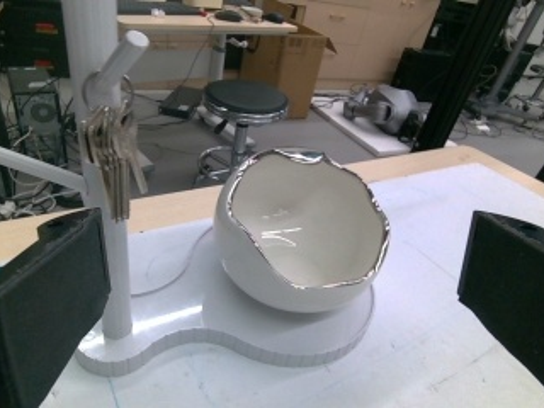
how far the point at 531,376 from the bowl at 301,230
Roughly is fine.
22 cm

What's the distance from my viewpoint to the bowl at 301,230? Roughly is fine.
34 cm

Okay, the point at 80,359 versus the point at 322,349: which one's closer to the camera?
the point at 80,359

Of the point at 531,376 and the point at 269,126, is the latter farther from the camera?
yes

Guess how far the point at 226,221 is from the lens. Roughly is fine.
26 cm

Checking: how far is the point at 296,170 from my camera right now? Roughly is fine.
31 cm

